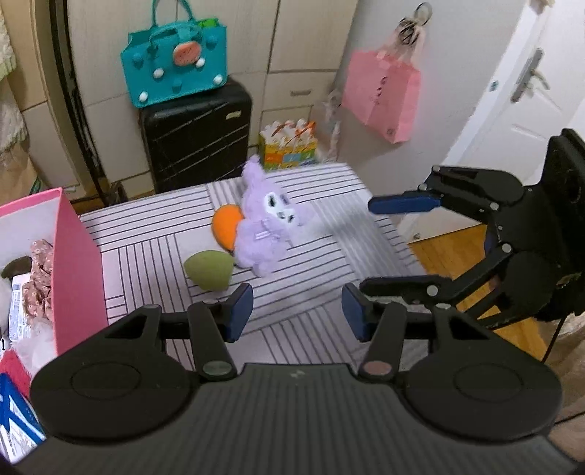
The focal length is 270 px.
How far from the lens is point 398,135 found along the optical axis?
79.5 centimetres

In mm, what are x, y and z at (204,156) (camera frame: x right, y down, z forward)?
(-285, -222, 809)

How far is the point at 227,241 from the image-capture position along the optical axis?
26.7cm

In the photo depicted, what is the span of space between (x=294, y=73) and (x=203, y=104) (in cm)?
46.4

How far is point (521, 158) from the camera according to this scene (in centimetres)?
87.4

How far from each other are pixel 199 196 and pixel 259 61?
2.535 ft

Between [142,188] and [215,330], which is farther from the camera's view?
[142,188]

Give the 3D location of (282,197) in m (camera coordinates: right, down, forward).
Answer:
(-0.013, -0.032, 0.294)

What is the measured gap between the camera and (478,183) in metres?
0.18

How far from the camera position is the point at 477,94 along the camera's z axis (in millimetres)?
549

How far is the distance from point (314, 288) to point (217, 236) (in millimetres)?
114

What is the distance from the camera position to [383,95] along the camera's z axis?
78.8 centimetres

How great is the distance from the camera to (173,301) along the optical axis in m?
0.24

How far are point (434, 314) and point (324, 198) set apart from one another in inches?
11.14

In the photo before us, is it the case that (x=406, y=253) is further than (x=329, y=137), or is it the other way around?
(x=329, y=137)

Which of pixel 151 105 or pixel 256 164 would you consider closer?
pixel 256 164

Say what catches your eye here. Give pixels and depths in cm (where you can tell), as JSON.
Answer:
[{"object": "green soft ball", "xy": [209, 269], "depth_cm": 24.5}, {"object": "teal bag", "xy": [176, 66], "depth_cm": 58.0}, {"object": "striped table", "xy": [154, 249], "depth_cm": 26.9}, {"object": "purple plush bunny", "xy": [265, 223], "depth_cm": 26.8}, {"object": "black suitcase", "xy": [197, 143], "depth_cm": 75.9}, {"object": "white door", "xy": [519, 91]}]

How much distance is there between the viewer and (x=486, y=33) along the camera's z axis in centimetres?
44.2
